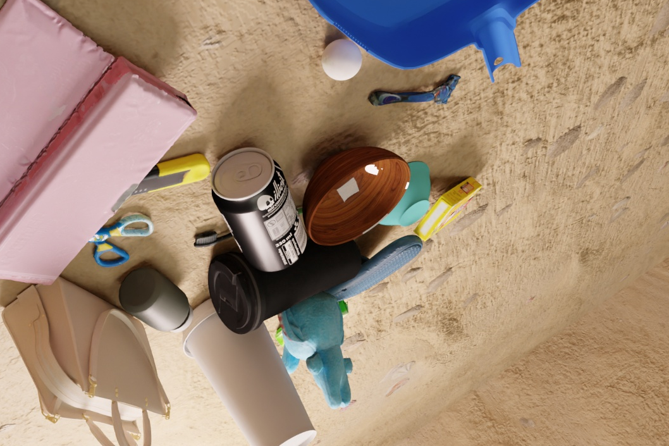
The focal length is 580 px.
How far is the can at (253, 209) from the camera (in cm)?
65.8
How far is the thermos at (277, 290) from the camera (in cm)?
79.4
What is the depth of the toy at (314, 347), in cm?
86.6
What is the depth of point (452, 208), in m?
0.908
